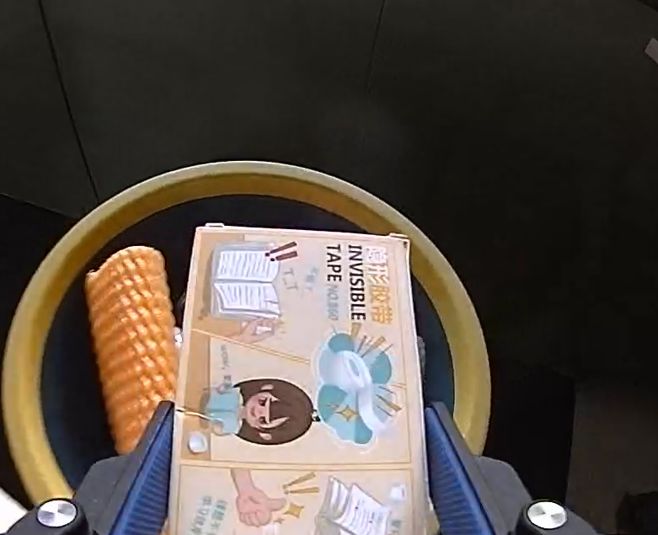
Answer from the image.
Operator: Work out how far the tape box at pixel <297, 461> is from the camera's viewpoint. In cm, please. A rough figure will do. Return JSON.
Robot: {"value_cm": 10}
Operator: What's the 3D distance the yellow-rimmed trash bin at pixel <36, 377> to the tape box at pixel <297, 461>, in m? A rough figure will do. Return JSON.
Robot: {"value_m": 0.17}
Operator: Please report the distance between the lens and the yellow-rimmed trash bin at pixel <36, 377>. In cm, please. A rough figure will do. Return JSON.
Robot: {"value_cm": 21}
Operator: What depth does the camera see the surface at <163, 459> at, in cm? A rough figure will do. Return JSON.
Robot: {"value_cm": 10}
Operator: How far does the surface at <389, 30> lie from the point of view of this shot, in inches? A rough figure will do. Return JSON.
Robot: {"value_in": 18}
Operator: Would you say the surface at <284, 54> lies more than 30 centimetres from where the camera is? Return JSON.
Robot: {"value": true}
